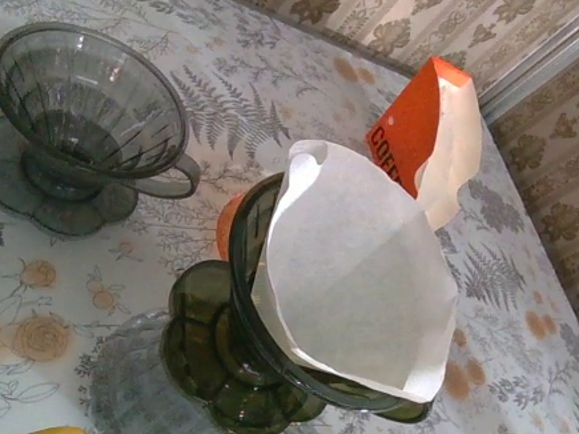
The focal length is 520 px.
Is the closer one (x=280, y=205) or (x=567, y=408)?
(x=280, y=205)

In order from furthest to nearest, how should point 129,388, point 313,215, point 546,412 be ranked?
1. point 546,412
2. point 129,388
3. point 313,215

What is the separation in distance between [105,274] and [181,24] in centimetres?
28.7

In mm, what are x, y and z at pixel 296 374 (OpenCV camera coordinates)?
(2, 54, 173)

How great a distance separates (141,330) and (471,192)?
55.5cm

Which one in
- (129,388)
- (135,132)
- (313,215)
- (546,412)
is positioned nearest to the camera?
(313,215)

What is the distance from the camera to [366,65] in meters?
0.718

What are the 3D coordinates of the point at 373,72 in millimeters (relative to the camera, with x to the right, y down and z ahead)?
(116, -197, 720)

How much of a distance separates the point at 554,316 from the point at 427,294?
55.7cm

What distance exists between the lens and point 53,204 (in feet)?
1.104

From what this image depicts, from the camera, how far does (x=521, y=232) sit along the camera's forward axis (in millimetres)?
751

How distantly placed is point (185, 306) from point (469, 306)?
414 mm

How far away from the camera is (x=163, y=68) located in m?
0.475

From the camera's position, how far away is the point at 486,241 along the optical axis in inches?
26.46

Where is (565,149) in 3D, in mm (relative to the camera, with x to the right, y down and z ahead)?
(458, -112, 830)

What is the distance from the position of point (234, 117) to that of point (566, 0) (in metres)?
0.594

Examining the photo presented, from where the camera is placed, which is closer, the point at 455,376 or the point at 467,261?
the point at 455,376

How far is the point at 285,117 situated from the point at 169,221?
0.666 feet

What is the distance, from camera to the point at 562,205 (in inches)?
32.37

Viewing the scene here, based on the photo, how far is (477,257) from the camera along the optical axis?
0.636 metres

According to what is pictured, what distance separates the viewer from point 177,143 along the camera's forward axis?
1.072 ft

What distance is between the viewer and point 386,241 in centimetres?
24.4

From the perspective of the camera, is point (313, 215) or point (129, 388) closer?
point (313, 215)
